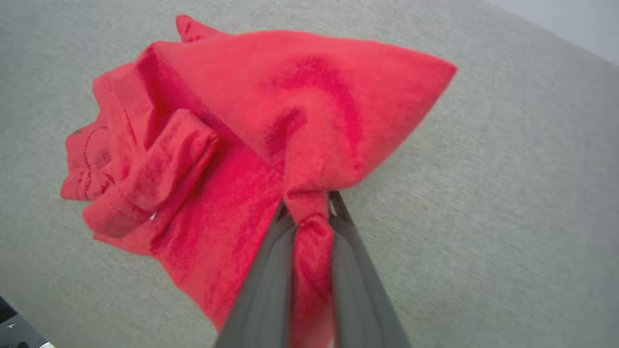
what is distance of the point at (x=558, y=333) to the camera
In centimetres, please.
That's 15.0 centimetres.
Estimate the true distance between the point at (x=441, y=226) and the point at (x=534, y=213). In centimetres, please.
Somewhere around 7.7 centimetres.
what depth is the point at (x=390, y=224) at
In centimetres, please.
It's roughly 16.5 centimetres from the lens.
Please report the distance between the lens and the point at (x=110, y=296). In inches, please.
It's about 6.3 inches away.
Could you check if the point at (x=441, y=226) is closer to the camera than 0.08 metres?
No.
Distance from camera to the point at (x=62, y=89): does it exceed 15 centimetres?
Yes.
